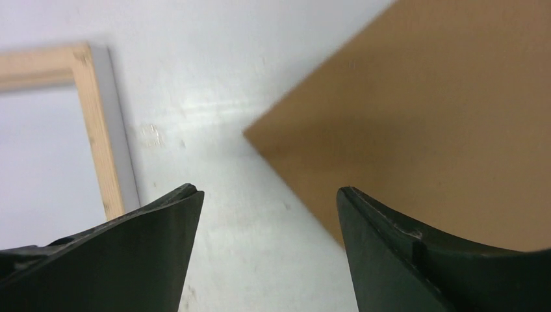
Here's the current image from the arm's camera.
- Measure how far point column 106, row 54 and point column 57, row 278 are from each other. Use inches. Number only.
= 7.6
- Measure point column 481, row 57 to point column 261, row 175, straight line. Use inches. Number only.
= 6.8
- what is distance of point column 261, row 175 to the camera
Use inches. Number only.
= 8.4
